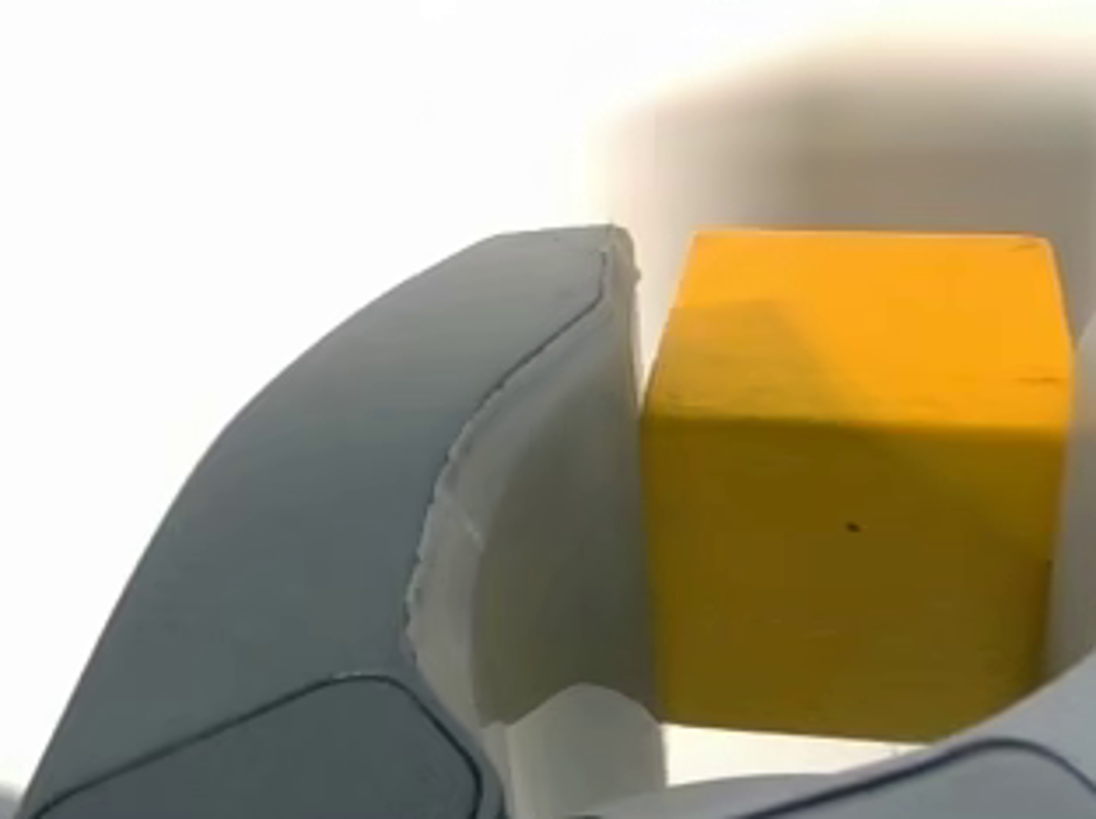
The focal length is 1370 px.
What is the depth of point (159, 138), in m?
0.220
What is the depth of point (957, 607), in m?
0.127
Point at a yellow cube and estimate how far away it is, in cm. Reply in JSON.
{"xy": [856, 477], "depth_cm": 12.1}
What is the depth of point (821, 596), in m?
0.128
